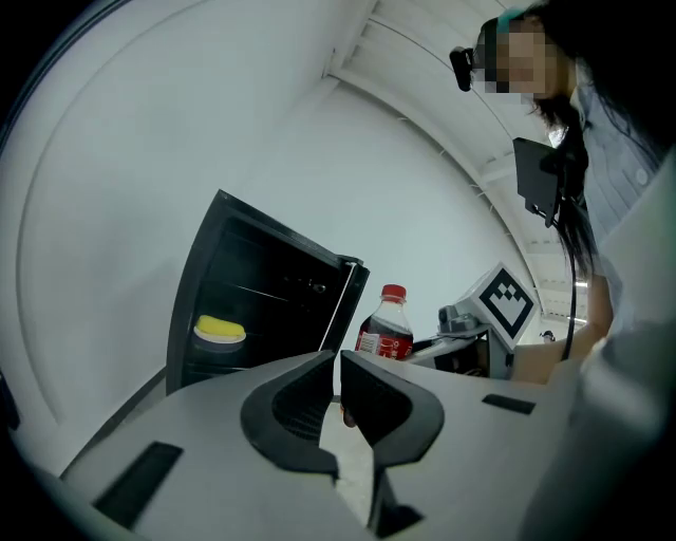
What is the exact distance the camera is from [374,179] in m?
1.165

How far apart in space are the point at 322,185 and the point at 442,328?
1.131 m

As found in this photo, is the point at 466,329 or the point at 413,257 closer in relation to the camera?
the point at 466,329

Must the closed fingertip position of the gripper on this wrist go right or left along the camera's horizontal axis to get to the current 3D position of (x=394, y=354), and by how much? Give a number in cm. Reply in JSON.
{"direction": "right", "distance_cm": 4.7}

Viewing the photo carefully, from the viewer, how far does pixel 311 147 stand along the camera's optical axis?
1008mm

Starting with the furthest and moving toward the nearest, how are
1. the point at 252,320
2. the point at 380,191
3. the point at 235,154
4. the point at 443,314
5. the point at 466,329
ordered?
1. the point at 380,191
2. the point at 235,154
3. the point at 252,320
4. the point at 443,314
5. the point at 466,329

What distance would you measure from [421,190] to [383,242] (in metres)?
0.689

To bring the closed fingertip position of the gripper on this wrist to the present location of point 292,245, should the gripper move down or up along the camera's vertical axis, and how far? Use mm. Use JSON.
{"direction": "up", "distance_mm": 109}

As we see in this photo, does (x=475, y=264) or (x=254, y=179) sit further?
(x=475, y=264)

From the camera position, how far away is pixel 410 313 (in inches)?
51.40

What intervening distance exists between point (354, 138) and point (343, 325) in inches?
56.23

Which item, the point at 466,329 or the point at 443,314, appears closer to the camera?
the point at 466,329

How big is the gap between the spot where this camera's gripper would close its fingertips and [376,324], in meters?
0.062

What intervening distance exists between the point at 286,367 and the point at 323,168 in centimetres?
125.7

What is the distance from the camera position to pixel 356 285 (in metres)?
0.439

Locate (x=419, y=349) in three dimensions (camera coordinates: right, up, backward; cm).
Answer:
(10.5, -10.2, -18.1)

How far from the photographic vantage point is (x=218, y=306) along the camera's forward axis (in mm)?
493

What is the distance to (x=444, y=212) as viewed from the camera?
1.393 m

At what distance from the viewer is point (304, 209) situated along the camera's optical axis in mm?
1022

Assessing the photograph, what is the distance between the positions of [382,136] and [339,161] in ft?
1.865

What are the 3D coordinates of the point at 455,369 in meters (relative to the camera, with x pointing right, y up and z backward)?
(0.108, -0.091, -0.113)

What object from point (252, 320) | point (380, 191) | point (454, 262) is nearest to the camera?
point (252, 320)

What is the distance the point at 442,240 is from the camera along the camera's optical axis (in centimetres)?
138.8

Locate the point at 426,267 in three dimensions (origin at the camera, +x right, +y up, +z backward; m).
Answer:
(0.792, 0.024, -1.336)

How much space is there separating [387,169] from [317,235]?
847 mm

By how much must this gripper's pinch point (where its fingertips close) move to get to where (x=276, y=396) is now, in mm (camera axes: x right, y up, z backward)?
(-34, 1, 57)

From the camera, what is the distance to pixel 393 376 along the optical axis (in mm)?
68
